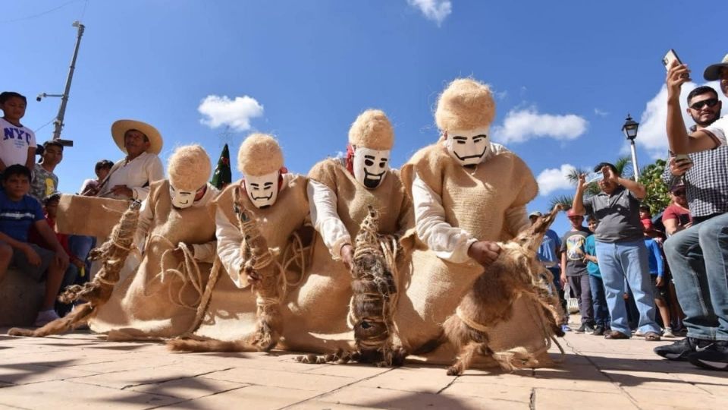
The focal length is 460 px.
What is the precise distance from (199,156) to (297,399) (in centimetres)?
282

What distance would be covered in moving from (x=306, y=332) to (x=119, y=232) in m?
1.80

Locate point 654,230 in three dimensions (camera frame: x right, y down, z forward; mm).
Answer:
(4040, 354, 6363)

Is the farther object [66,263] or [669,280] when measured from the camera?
[669,280]

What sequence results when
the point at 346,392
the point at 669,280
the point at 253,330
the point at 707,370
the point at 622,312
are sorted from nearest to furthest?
the point at 346,392, the point at 707,370, the point at 253,330, the point at 622,312, the point at 669,280

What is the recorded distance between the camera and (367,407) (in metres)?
1.49

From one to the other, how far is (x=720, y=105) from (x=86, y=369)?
13.2 ft

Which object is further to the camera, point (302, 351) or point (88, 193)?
point (88, 193)

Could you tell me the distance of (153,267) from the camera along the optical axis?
3893 mm

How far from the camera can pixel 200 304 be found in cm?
372

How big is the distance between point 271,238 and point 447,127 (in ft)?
4.92

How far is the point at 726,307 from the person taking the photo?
102 inches

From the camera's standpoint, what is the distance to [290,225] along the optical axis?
3.44 metres

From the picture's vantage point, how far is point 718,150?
285 centimetres

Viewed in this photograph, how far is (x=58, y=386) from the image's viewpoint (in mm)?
1713

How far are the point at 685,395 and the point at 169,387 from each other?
6.45ft

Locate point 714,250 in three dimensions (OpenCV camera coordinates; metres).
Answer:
(2.02, 0.26, 2.64)

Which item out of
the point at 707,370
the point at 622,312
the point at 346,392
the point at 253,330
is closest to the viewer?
the point at 346,392

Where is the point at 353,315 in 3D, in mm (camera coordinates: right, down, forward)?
(-56, 602, 2492)

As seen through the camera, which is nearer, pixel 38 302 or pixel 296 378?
pixel 296 378

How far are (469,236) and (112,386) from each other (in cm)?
177

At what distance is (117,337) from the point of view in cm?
364

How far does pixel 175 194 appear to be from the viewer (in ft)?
12.8
